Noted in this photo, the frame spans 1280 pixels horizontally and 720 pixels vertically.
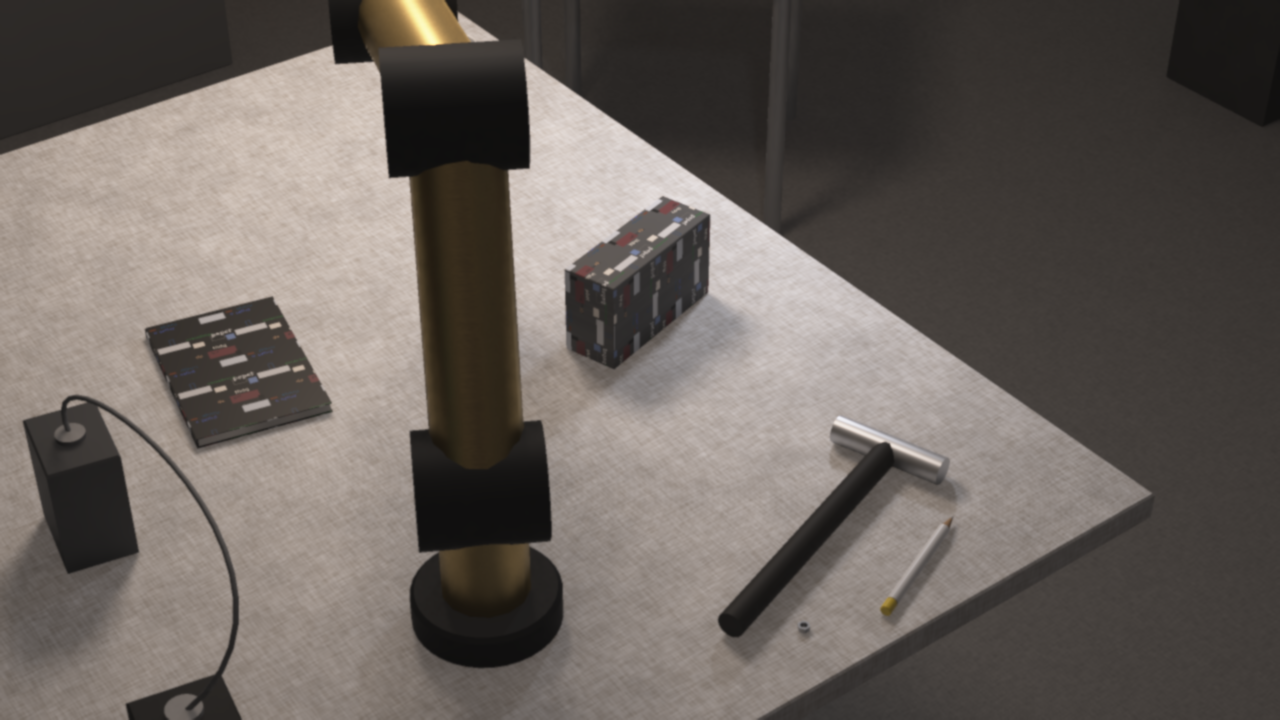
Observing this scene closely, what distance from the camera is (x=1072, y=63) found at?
381.6 centimetres

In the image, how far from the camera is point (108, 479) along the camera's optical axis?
175.9 cm

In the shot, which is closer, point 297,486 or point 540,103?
point 297,486

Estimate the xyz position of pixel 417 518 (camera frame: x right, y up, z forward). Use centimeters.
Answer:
(-17.3, -12.3, 162.0)

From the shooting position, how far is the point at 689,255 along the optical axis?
207.2cm

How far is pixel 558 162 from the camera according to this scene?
7.665 ft

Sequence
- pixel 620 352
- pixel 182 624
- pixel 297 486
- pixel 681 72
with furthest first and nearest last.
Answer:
pixel 681 72
pixel 620 352
pixel 297 486
pixel 182 624

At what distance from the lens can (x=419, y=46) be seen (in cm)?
154.3

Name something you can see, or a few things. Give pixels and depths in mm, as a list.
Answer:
- pen [916, 568]: 1791 mm
- box [637, 281]: 2004 mm

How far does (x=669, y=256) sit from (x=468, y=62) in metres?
0.550

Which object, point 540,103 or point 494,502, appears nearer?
point 494,502

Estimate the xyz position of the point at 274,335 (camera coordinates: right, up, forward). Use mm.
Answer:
(-360, 24, 2056)

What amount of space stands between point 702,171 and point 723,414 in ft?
5.202

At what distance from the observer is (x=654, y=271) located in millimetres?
2025

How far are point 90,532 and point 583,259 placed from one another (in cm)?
53.3

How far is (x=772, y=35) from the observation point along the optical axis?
3139 mm

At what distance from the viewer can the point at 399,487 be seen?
189.0 centimetres

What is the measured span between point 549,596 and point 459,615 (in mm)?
76
